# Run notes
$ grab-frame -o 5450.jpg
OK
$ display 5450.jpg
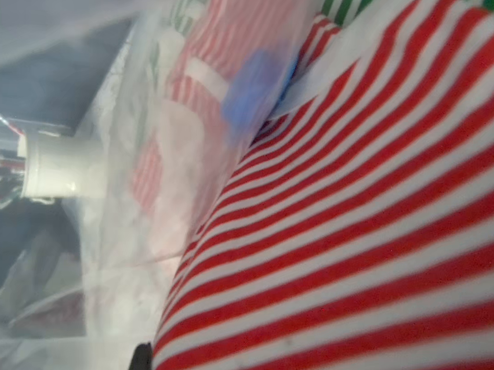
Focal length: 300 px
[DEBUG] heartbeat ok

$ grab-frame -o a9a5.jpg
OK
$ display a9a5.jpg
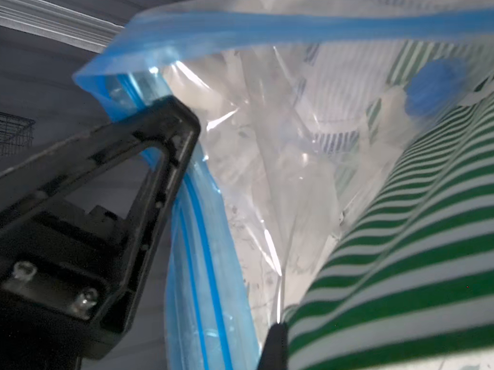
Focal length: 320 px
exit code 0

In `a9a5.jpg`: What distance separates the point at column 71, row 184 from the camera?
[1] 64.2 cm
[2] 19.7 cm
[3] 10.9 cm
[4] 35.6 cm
3
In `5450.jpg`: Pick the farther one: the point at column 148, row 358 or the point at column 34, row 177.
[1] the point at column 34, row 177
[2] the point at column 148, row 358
1
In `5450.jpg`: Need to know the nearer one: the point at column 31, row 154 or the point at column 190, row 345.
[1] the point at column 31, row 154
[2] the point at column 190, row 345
2
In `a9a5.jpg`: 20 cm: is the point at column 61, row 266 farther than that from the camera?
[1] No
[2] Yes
1
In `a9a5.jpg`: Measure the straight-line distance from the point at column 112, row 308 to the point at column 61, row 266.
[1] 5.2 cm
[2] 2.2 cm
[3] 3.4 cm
2
